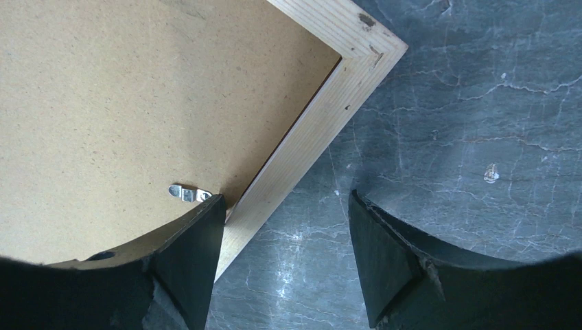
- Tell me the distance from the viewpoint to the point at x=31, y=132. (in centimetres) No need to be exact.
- 15 cm
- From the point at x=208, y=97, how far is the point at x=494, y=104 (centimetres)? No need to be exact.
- 12 cm
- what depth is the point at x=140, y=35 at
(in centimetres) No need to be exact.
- 12 cm
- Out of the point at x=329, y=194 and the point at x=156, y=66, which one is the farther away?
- the point at x=329, y=194
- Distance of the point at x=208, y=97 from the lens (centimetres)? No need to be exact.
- 13 cm
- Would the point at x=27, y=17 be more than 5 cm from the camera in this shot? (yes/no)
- yes
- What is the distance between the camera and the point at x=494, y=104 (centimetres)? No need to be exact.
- 12 cm
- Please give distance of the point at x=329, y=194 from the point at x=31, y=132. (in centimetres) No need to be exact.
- 16 cm
